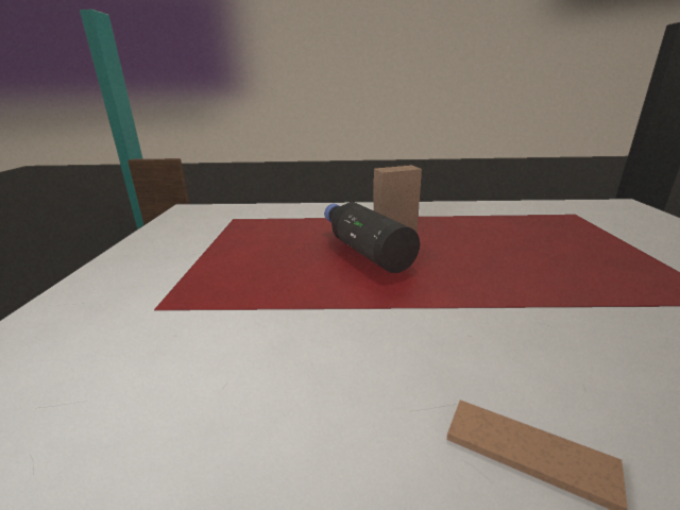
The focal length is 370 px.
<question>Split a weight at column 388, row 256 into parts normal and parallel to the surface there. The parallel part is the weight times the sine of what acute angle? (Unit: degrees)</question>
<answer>90</answer>
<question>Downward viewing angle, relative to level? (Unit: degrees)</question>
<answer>24</answer>
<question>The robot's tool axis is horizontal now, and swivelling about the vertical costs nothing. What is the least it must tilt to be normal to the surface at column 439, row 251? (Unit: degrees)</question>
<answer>90</answer>
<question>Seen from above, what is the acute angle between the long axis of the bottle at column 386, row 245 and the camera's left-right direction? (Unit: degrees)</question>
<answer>61</answer>
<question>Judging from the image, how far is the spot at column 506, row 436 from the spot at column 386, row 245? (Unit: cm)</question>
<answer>24</answer>
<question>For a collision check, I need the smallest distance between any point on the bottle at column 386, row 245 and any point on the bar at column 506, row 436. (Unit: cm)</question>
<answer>20</answer>
